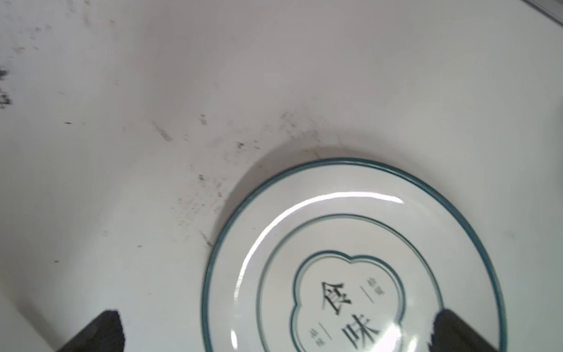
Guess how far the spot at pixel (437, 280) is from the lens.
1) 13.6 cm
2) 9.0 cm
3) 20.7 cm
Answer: 3)
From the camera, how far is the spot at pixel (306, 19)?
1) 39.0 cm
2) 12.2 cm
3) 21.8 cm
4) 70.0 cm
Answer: 3)
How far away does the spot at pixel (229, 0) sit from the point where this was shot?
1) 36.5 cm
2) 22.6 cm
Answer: 2)
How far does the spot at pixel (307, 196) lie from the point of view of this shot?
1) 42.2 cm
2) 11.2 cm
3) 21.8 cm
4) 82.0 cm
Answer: 3)
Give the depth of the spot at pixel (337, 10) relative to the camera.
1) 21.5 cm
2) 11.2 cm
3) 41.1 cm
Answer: 1)
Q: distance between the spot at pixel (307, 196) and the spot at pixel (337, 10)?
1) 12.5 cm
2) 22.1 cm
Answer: 1)
